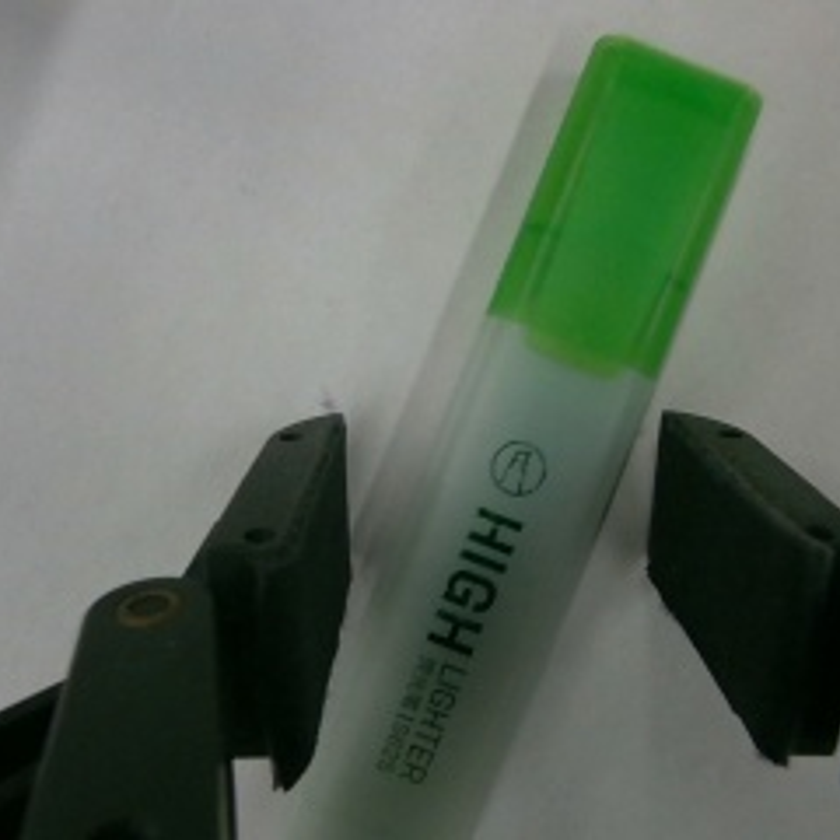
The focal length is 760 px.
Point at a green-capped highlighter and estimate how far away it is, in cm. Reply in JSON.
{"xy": [449, 638], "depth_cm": 10.0}
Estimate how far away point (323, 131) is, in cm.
11.4
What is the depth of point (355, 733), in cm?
10.2
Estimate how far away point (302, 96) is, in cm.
11.4
